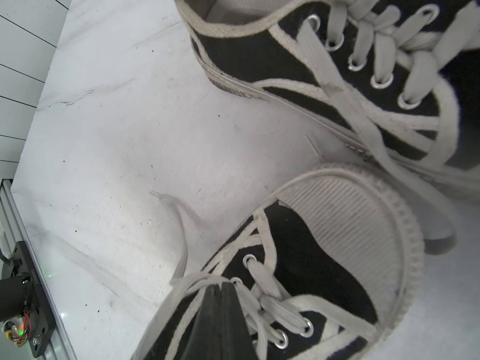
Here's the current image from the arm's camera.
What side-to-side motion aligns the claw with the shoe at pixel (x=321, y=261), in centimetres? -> 5.7 to the right
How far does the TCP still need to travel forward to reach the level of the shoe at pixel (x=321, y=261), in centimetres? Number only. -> 2.2
